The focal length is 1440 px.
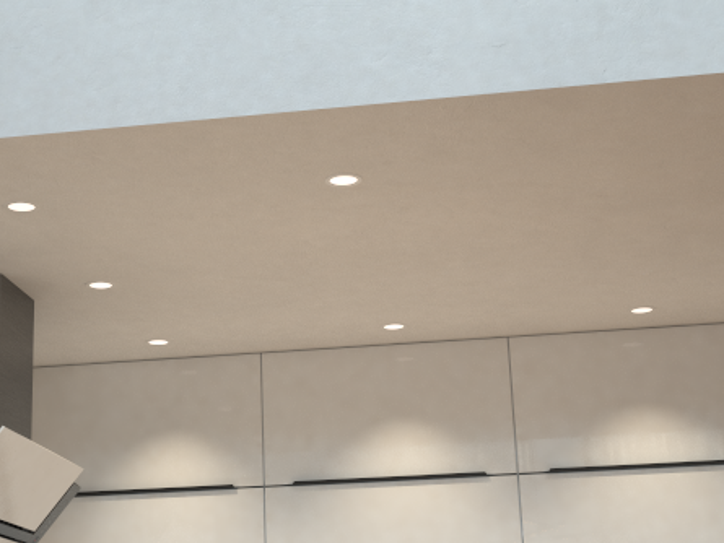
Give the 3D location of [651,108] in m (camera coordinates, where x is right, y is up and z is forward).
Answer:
(0.61, 0.35, 3.12)

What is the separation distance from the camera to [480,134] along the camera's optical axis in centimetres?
322

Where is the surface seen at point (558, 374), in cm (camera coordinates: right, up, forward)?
(66, -35, 493)

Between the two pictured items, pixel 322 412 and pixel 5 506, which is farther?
pixel 322 412

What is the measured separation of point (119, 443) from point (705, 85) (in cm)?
272

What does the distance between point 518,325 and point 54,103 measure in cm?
219

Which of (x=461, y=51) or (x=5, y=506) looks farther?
(x=5, y=506)

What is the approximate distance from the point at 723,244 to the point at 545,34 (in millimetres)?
1291

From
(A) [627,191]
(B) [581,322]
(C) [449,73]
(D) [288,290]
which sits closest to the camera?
(C) [449,73]

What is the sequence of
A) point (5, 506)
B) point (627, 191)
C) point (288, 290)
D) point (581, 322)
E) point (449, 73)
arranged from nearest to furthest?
point (449, 73) → point (627, 191) → point (5, 506) → point (288, 290) → point (581, 322)

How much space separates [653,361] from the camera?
16.1 feet

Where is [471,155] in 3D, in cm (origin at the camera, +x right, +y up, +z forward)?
(25, 27, 334)

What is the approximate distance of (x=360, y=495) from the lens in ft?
16.0

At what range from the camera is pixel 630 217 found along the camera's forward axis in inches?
150

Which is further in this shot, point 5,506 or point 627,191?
point 5,506

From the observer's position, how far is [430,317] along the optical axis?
471 centimetres

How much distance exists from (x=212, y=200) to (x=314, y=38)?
0.62 metres

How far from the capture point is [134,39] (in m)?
3.13

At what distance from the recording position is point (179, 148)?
3211mm

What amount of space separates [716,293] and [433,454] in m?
1.07

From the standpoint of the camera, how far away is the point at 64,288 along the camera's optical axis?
4.21 metres

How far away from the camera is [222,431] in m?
5.00

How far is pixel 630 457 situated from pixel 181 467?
1520mm
